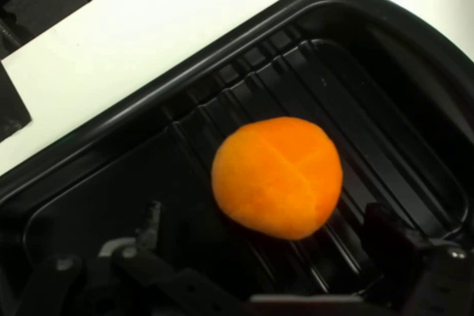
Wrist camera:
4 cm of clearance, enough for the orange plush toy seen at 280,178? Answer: No
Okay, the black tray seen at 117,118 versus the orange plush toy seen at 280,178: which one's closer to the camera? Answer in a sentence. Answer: In this photo, of the black tray seen at 117,118 and the orange plush toy seen at 280,178, the one closer to the camera is the orange plush toy.
